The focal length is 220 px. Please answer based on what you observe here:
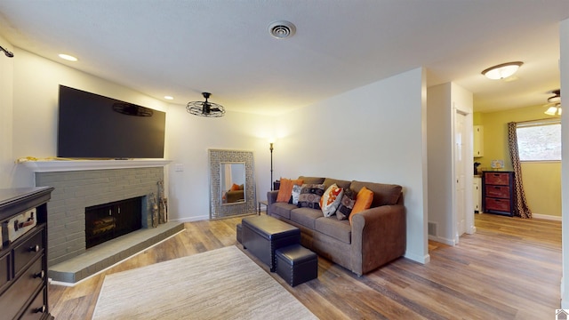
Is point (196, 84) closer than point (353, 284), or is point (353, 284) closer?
point (353, 284)

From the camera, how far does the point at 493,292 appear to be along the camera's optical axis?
207cm

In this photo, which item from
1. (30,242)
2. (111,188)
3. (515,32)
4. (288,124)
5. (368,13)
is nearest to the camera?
(30,242)

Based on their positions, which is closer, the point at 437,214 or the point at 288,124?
the point at 437,214

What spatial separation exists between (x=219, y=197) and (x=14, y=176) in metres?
2.92

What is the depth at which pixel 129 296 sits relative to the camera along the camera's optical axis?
2057 mm

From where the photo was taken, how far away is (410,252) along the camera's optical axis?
2795 mm

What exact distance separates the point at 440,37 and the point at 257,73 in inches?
77.8

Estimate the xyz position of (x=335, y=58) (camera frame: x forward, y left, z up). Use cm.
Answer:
(240, -57, 113)

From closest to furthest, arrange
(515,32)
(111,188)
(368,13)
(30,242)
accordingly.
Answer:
1. (30,242)
2. (368,13)
3. (515,32)
4. (111,188)

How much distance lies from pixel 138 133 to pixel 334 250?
11.3 ft

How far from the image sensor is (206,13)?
1.65 meters

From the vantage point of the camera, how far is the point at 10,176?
216cm

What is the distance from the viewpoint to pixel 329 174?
4027mm

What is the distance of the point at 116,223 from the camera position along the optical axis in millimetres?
3311

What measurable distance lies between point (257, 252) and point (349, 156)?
2.09 metres

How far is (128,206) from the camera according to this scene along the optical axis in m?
3.52

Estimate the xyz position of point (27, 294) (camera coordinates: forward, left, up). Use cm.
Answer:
(128, 152, -79)

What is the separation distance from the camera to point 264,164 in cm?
551

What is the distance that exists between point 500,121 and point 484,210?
2.15m

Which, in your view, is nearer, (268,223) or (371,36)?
(371,36)

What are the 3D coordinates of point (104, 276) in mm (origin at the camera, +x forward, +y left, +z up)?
(2424, 2017, -1300)

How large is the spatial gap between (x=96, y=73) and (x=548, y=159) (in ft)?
27.1
